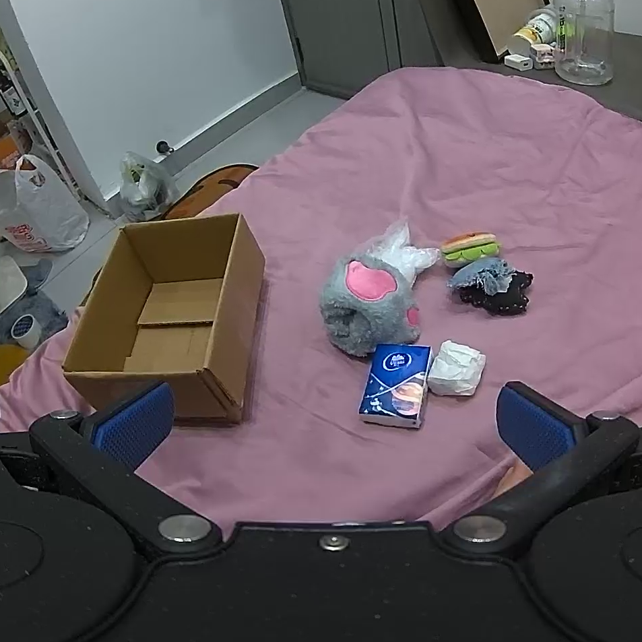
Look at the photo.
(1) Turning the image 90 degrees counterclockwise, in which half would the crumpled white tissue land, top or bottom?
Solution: top
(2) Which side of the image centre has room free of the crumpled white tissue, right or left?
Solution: left
